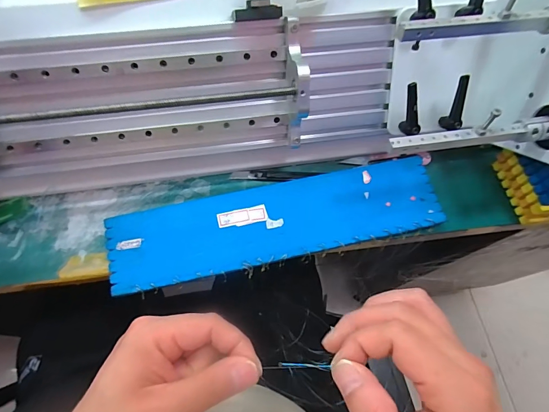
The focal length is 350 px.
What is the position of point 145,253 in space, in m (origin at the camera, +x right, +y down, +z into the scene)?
(-0.127, 0.047, 0.337)

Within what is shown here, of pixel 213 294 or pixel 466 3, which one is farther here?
pixel 213 294

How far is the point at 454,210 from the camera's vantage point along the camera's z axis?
41.3 centimetres

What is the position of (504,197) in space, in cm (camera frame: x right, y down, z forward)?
(26.8, -1.0, 43.5)

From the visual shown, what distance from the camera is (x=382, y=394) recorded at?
196mm

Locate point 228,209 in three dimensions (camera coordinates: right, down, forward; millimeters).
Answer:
(-49, 4, 367)

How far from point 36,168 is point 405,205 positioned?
37.9 cm

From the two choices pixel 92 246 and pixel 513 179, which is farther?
pixel 513 179

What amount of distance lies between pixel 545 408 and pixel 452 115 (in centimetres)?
129.2

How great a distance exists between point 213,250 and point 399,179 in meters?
0.22

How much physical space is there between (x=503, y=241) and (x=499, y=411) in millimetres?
362

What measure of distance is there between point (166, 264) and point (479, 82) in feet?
1.24

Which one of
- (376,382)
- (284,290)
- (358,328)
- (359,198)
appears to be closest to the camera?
(376,382)

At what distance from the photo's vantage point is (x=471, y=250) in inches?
20.55

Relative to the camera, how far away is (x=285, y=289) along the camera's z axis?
0.56 meters

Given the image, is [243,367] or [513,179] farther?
[513,179]

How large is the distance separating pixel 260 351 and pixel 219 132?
0.37 m

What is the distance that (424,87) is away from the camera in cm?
38.4

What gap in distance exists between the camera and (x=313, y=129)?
0.39 metres

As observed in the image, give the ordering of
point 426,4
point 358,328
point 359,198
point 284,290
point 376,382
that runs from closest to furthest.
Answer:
point 376,382 < point 358,328 < point 426,4 < point 359,198 < point 284,290

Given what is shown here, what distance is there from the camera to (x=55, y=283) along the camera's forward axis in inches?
13.12

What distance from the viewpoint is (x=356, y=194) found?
1.286 feet

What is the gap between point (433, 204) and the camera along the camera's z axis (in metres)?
0.40
